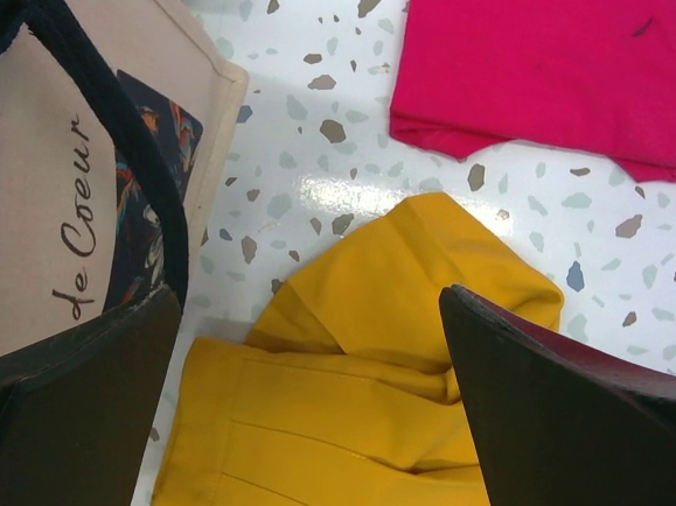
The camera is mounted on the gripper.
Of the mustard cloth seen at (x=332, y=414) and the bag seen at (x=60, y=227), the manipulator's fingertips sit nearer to the bag.
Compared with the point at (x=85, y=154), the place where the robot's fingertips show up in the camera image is lower.
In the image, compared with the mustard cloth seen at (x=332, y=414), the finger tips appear higher.
